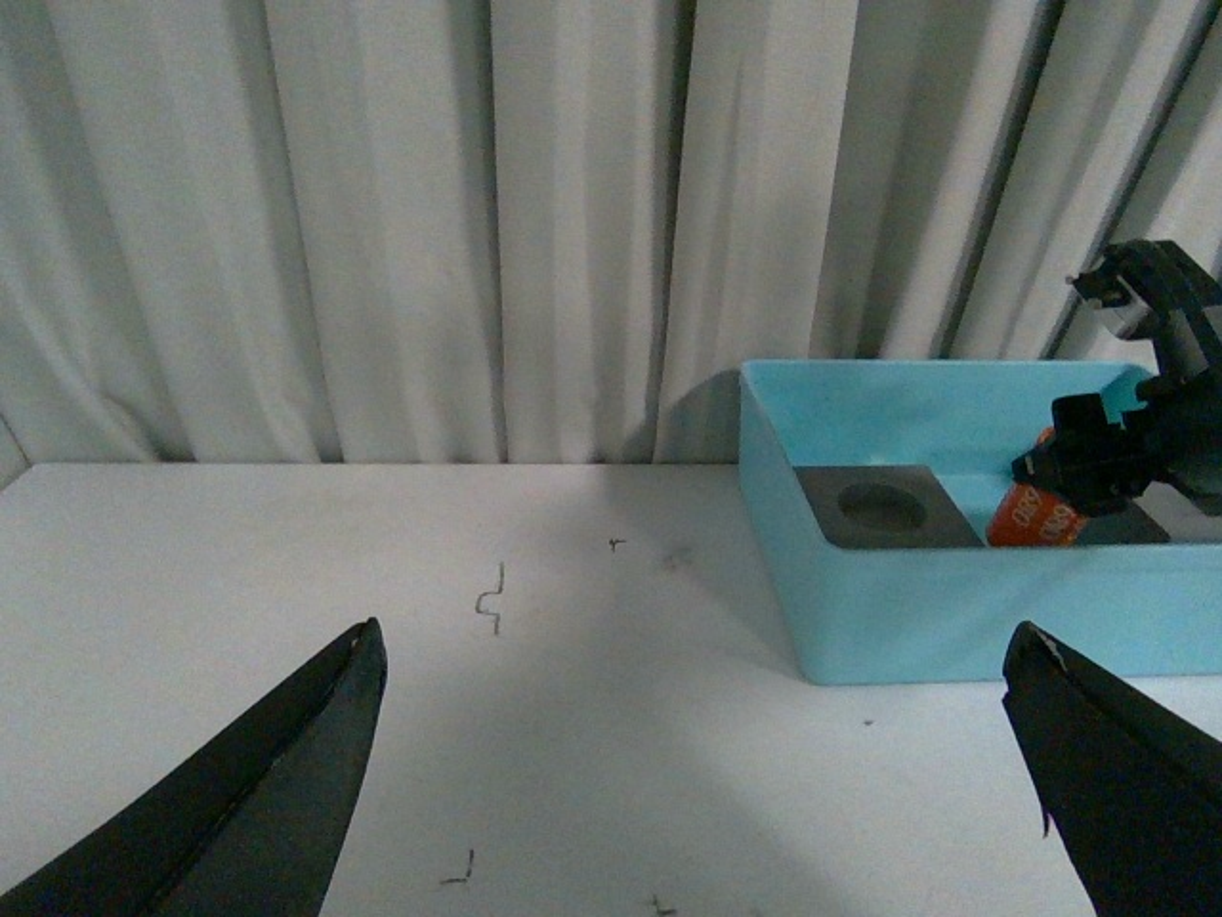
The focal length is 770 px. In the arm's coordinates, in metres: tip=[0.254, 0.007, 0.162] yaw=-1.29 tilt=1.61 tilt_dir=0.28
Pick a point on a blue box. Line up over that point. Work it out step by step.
Blue box: pixel (917, 612)
Going straight down, the gripper lands: below the image
Offset right in the image ≈ 0.161 m
Offset up in the image ≈ 0.236 m
Image right, in the arm's axes = (cos(yaw), sin(yaw)) = (cos(-1.29), sin(-1.29)) = (0.277, -0.961)
Image up, in the arm's axes = (-sin(yaw), cos(yaw)) = (0.961, 0.277)
Move = offset right * image right + offset up * image up = 0.161 * (0.277, -0.961) + 0.236 * (0.961, 0.277) = (0.271, -0.089) m
Goal = tip + move = (0.254, 0.007) + (0.271, -0.089) = (0.525, -0.082) m
Distance to move = sqrt(0.271^2 + (-0.089)^2) = 0.285 m
Lined up to begin with (within 0.02 m)? 0.285 >= 0.02, so no
